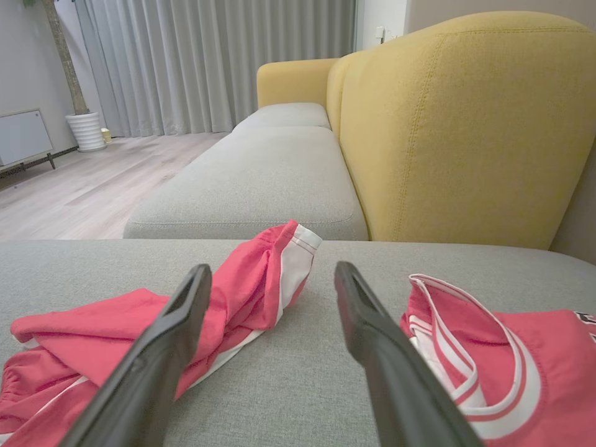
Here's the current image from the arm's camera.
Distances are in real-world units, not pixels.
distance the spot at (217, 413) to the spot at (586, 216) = 25.1 inches
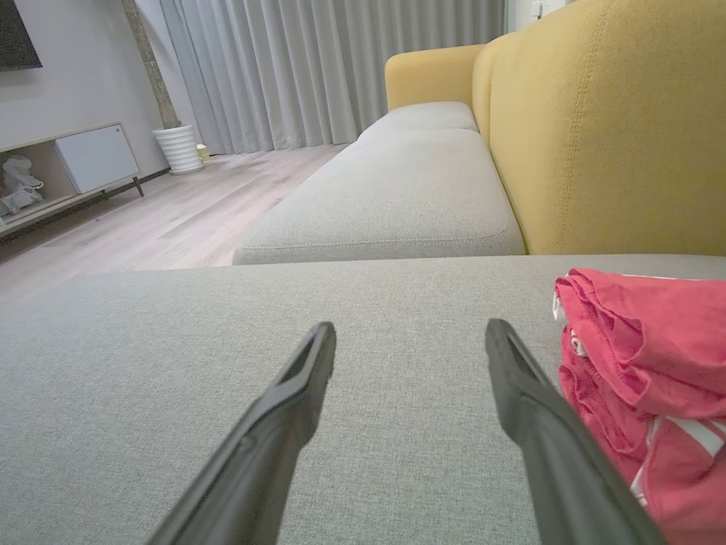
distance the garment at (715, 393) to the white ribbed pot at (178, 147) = 151.2 inches
